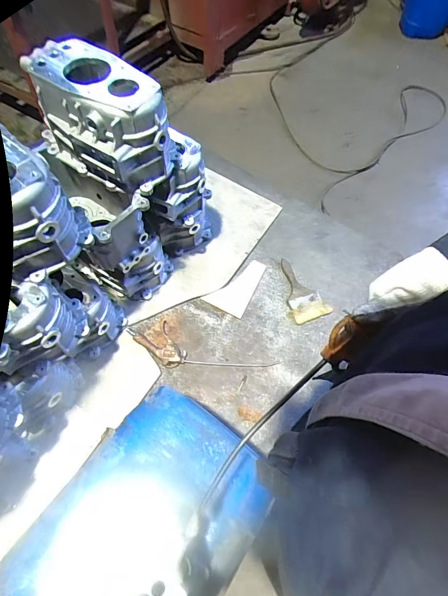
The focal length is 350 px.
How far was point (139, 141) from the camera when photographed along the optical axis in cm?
58.6

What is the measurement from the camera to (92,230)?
24.48 inches

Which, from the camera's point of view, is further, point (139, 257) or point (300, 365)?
point (300, 365)

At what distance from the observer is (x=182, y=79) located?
79.29 inches

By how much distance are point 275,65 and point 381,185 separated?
984mm

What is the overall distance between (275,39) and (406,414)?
2484 millimetres

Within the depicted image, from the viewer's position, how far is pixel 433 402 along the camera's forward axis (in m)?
0.14

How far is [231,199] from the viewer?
107.7 cm

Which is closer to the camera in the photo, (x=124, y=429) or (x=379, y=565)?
(x=379, y=565)

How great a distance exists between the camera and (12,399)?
2.045 feet

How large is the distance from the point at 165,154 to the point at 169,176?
4.5 cm

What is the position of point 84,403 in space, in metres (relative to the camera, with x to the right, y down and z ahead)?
(-0.319, 0.241, 0.789)

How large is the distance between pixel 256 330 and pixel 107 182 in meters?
0.51

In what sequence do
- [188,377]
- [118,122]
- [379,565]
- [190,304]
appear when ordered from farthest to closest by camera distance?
[190,304] → [188,377] → [118,122] → [379,565]

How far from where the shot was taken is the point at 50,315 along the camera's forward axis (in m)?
0.59

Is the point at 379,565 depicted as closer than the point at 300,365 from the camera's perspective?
Yes

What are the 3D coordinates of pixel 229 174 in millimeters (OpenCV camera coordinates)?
(19, -407, 1134)

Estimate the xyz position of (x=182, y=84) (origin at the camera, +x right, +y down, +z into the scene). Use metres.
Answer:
(-0.239, -1.231, 1.990)

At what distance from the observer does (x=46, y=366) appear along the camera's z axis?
65.7cm

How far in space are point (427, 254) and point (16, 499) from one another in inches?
33.16

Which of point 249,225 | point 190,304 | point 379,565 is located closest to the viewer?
point 379,565

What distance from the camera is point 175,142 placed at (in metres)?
0.75

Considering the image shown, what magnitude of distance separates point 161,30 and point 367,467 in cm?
221.3
